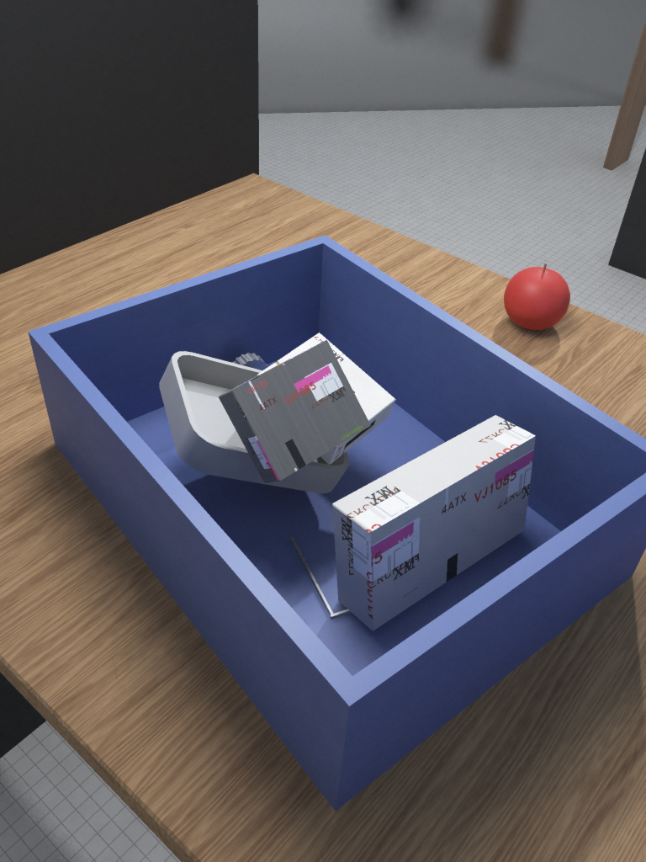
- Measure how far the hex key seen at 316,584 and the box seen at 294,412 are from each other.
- Approx. 13.5 cm
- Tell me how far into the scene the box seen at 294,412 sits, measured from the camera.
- Approx. 54.4 cm
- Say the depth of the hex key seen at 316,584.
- Approx. 58.2 cm
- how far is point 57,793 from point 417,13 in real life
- Approx. 356.7 cm
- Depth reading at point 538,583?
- Approx. 46.9 cm
